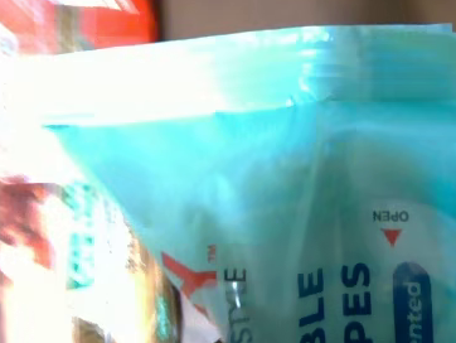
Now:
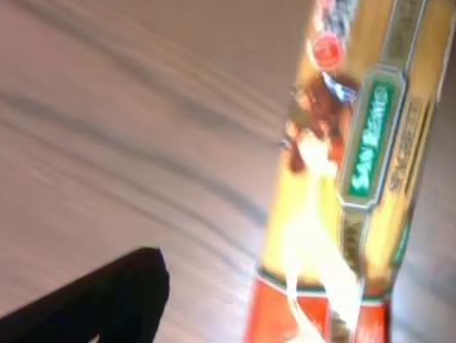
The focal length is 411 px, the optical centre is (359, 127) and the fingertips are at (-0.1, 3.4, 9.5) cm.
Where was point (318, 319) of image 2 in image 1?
out of view
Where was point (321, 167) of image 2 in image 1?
[27, 274]
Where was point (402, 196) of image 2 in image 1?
[141, 274]
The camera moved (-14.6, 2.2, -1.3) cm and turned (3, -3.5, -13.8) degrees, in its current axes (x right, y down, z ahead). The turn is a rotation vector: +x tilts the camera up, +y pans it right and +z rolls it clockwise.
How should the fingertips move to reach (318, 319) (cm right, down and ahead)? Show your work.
Same point in image 1: out of view, so can't triangulate
Depth ≈ 22.4 cm
Right of the camera ≈ -2.3 cm
Down from the camera ≈ 10.6 cm
Offset = (right, down, depth) - fingertips = (-2.3, 10.6, 22.4) - (-0.1, 3.4, 9.5) = (-2.2, 7.2, 12.9) cm
Between the fingers? no
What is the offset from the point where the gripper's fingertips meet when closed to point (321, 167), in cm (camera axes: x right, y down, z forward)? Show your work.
Same point in image 1: (27, 274)
Lens distortion: small
With the camera's turn undone = (27, 274) rotated by (-3, 3.5, 13.8) degrees = (35, 212)
Parallax in x = 35 - 321 = -286 px
Pixels from centre = 35 - 359 = -324 px
Depth = (focal length · move right - pixels from centre · move ahead) / parallax = (411 · (-14.6) - (-324) · (-1.3)) / (-286) = (-6000.6 - 421.2) / (-286) = -6421.8 / (-286) = 22.5 cm
Right of the camera = (x - centre x) · depth / focal length = (321 - 359) · 22.5 / 411 = -2.1 cm
Down from the camera = (y - centre y) · depth / focal length = (167 - 127) · 22.5 / 411 = 2.2 cm
Offset = (right, down, depth) - fingertips = (-2.1, 2.2, 22.5) - (-0.1, 3.4, 9.5) = (-2.0, -1.2, 13.0) cm
Between the fingers? no
